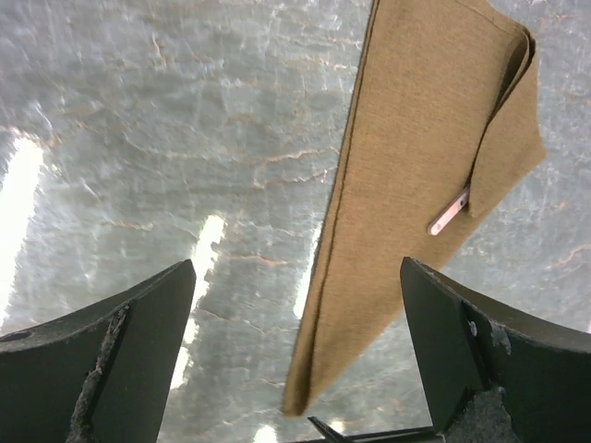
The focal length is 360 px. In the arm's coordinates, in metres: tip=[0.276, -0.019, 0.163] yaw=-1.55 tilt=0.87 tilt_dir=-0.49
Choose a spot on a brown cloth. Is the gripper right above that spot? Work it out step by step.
Brown cloth: pixel (441, 117)
Where the gripper would land: (198, 221)
Error right in the picture ≈ 0.272 m
Error up in the picture ≈ 0.097 m
Picture right, in the arm's axes = (cos(yaw), sin(yaw)) = (cos(-1.55), sin(-1.55)) = (0.021, -1.000)
Picture up, in the arm's axes = (-sin(yaw), cos(yaw)) = (1.000, 0.021)
Move = error right × picture right + error up × picture up = 0.272 × (0.021, -1.000) + 0.097 × (1.000, 0.021) = (0.103, -0.270) m
Goal = tip + move = (0.276, -0.019) + (0.103, -0.270) = (0.379, -0.289) m
Distance to move = √(0.103² + (-0.270)²) = 0.289 m
Lined up (within 0.02 m)? 0.289 ≥ 0.02, so no
